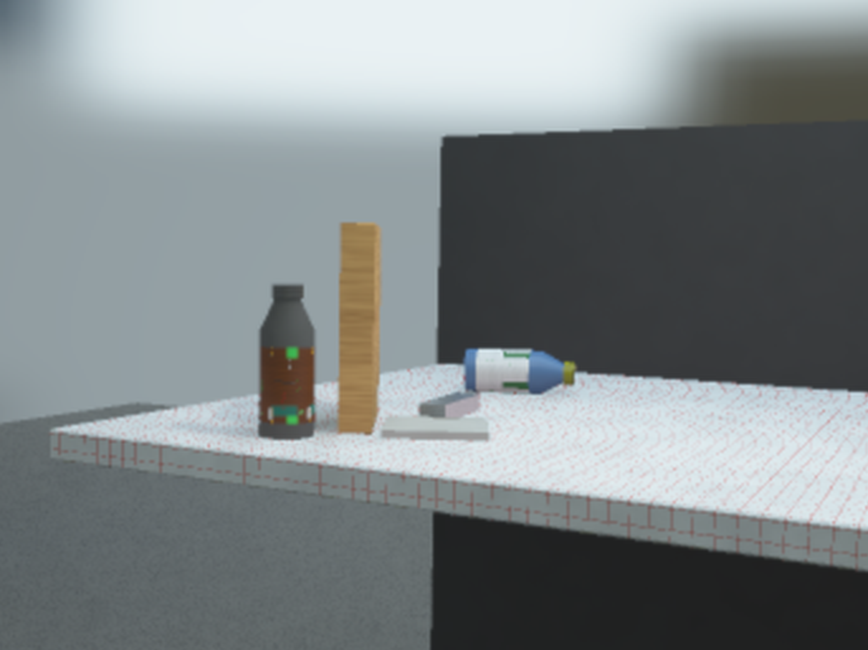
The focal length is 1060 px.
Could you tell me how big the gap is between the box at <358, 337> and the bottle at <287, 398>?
around 2.3cm

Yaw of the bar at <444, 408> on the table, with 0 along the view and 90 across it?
around 21°

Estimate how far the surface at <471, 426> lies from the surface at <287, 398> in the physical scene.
around 18.3cm

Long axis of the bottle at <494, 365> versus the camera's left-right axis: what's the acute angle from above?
around 11°

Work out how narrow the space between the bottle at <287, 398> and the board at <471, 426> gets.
around 6.4cm

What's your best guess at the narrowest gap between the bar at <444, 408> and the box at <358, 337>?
around 4.5cm

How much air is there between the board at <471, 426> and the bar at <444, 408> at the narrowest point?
around 1.5cm

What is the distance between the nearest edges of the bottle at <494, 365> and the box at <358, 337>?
around 21.1cm

